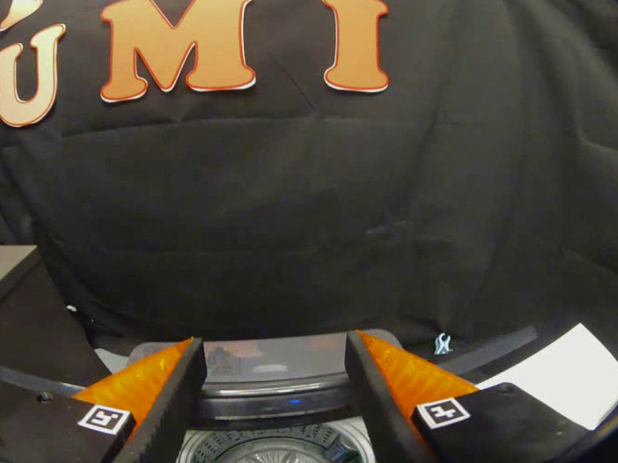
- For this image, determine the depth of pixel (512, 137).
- ~68.8 cm.
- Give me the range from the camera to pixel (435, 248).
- ~85.3 cm.
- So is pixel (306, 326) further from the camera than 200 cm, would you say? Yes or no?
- No.
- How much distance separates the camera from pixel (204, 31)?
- ~50.8 cm.
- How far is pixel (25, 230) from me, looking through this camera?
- ~71.2 cm.
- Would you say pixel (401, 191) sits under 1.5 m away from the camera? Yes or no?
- Yes.
